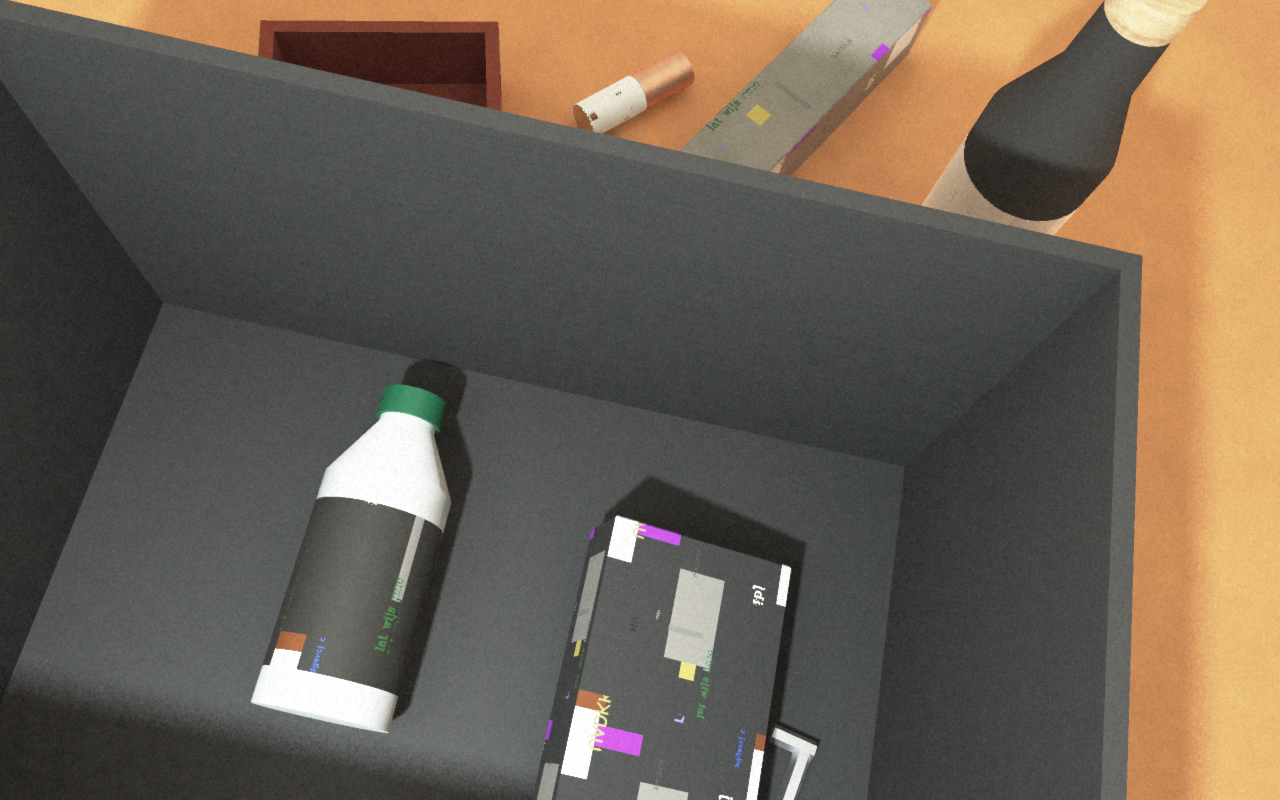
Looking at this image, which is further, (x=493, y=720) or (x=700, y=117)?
(x=700, y=117)

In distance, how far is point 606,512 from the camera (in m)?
0.528

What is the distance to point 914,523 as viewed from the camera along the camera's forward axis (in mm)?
512

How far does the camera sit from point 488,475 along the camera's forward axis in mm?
529

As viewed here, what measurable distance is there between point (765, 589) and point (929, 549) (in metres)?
0.075

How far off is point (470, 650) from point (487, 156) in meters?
0.242

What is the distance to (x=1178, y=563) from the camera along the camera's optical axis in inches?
21.63

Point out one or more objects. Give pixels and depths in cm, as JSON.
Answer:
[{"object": "battery", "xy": [634, 93], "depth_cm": 59.6}, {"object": "box", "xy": [812, 85], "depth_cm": 57.9}]

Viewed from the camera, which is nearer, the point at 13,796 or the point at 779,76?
the point at 13,796

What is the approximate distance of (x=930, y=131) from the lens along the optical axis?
63.0 centimetres

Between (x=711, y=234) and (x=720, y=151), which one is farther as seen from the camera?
(x=720, y=151)

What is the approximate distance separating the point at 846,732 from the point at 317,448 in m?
0.287

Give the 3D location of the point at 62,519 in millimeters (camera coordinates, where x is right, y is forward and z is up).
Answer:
(-263, 491, -54)

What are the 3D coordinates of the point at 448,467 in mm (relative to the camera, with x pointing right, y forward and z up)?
(-94, 528, -33)

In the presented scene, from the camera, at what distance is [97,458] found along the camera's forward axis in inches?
20.12

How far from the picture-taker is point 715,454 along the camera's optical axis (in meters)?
0.544

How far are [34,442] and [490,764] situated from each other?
239 millimetres

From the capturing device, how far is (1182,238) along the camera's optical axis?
0.620m
